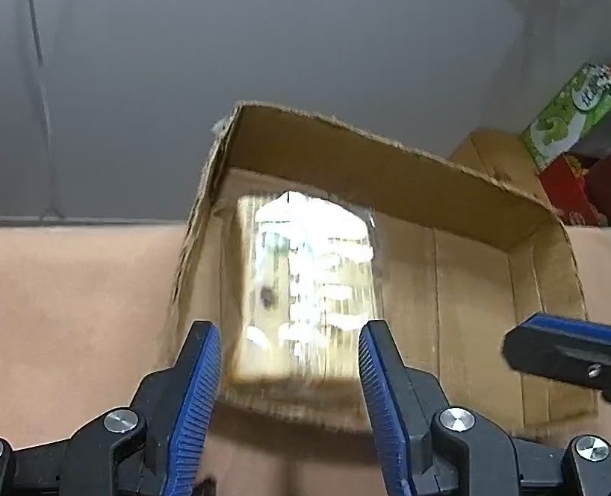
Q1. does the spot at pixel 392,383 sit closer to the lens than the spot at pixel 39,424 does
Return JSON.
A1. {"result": true}

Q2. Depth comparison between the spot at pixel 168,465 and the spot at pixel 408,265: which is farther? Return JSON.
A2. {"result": "spot at pixel 408,265"}

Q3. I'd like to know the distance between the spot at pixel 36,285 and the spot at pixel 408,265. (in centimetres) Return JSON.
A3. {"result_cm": 24.0}

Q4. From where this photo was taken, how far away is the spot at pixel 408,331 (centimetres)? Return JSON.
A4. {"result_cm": 29.0}

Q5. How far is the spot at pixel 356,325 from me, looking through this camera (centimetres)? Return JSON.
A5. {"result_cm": 23.7}

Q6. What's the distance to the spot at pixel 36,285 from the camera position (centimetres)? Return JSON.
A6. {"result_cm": 22.1}

